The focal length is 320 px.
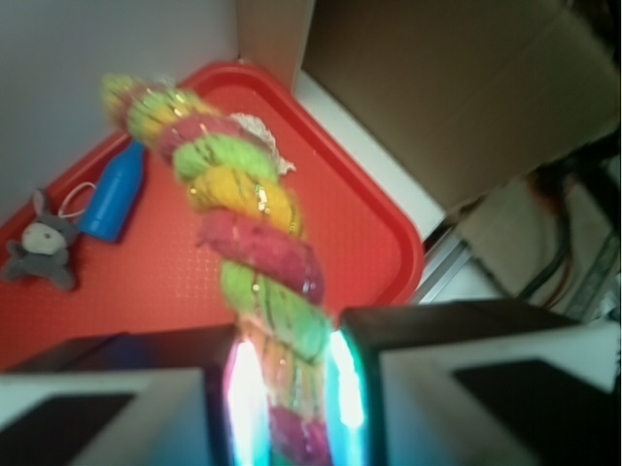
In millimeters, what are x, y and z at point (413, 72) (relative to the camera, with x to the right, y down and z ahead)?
(94, -132, 248)

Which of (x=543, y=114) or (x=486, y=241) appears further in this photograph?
(x=486, y=241)

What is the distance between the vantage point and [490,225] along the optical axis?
32.7 cm

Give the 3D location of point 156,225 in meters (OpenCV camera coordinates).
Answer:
(-0.128, -0.011, 0.294)

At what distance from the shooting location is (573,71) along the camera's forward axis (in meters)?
0.16

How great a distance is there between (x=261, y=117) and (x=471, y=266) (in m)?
0.27

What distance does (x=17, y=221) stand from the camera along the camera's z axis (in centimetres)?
25.5

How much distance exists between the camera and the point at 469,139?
0.831 ft

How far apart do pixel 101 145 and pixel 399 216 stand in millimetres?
285

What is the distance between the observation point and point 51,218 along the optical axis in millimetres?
243

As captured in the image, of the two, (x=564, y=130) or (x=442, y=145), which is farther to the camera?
(x=442, y=145)

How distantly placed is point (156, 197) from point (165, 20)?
0.488ft

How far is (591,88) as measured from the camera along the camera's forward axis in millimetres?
161

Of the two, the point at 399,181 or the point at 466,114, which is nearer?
the point at 466,114

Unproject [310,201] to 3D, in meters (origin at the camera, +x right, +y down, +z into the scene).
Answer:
(0.015, -0.036, 0.318)

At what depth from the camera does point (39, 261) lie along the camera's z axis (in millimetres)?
236

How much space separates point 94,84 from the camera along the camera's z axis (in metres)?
0.24

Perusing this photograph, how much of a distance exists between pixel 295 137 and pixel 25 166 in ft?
0.78

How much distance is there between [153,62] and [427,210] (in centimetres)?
29.7

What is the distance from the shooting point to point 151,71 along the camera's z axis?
10.64 inches

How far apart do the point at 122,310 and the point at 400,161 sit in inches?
12.03
